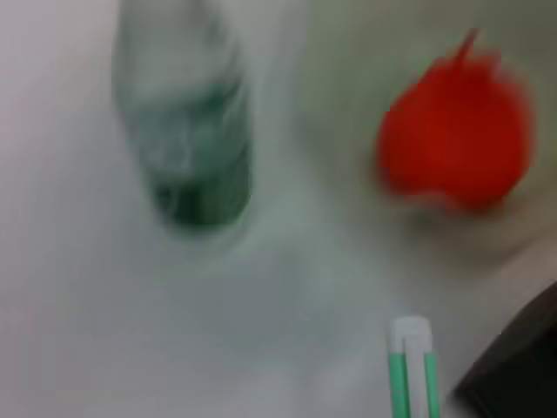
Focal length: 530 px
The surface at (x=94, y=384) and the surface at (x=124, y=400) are 2 cm apart.
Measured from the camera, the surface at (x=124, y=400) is 27 cm away.
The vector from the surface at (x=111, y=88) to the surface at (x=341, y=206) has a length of 17 cm.
